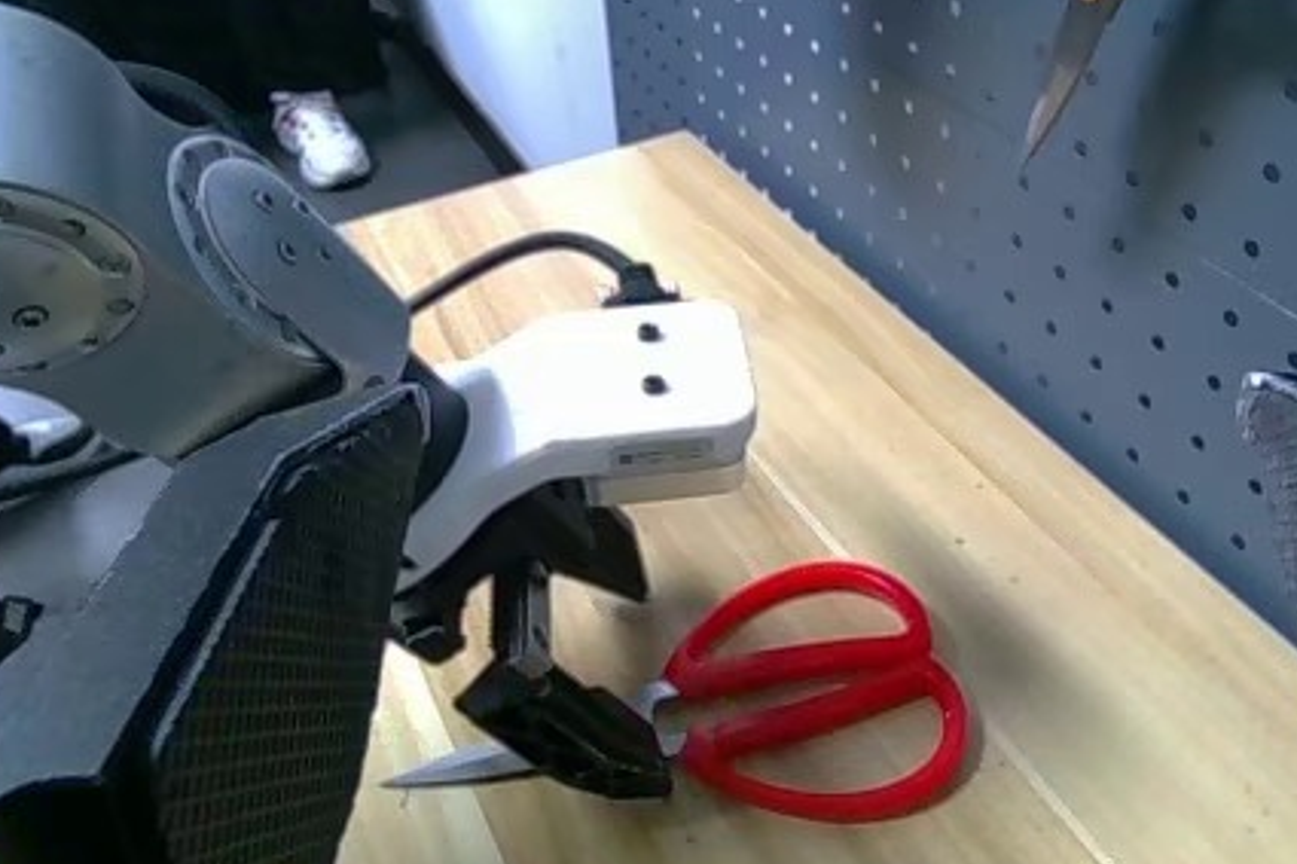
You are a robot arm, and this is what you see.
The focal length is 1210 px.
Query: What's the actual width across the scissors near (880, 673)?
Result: The true width of the scissors near (880, 673) is 83mm.
